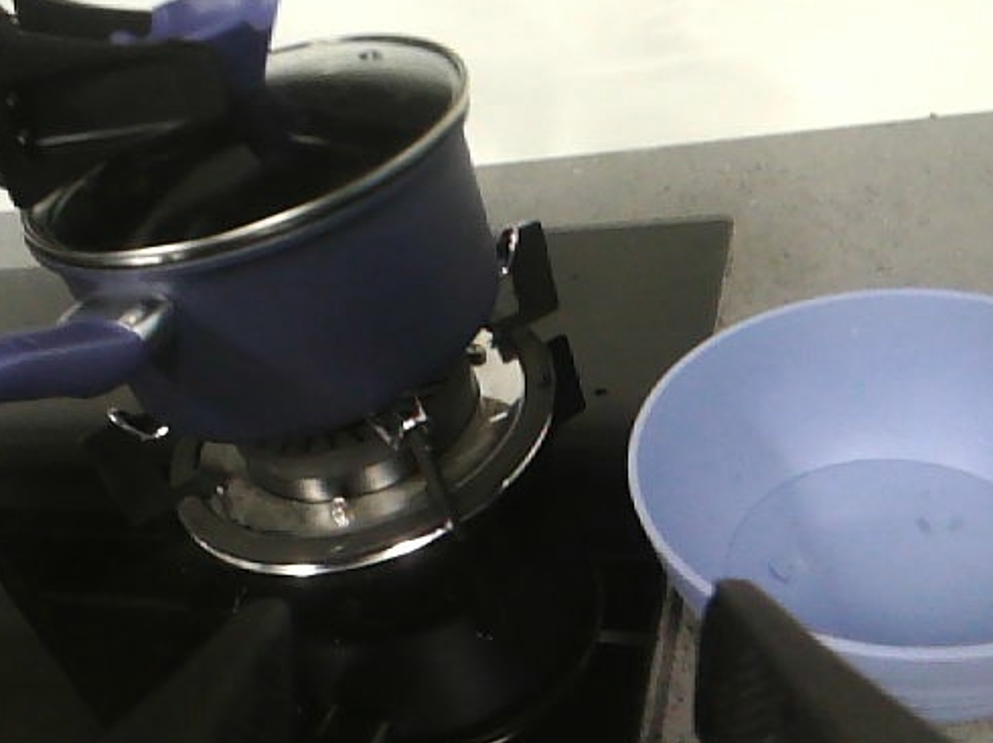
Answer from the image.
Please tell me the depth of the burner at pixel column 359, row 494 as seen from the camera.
About 404 millimetres.
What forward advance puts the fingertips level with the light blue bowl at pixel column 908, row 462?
About 211 millimetres.
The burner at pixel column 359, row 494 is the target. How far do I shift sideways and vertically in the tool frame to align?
54 millimetres to the left and 111 millimetres down.
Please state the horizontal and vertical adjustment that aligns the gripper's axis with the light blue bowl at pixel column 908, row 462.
143 millimetres to the right and 72 millimetres down.
